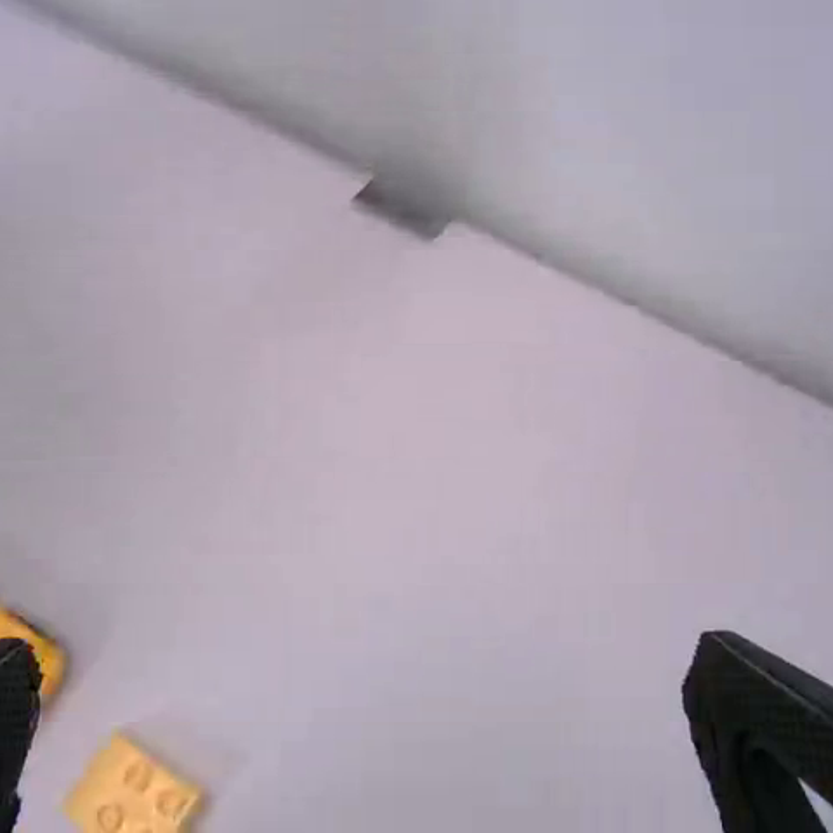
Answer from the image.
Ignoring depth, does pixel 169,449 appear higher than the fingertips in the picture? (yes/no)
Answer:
Yes.
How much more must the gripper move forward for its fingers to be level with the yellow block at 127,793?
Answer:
About 9.9 cm.
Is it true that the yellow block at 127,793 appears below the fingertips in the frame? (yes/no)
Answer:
Yes.
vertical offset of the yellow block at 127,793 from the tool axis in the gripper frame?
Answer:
Just 16.6 cm down.
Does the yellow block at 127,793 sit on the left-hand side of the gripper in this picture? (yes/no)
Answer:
Yes.
